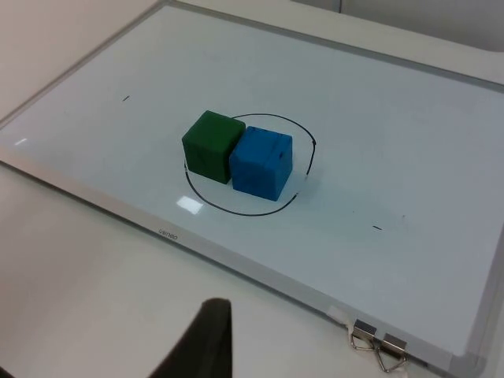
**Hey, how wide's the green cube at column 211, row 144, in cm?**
About 5.4 centimetres

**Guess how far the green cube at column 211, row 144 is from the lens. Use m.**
About 0.489 metres

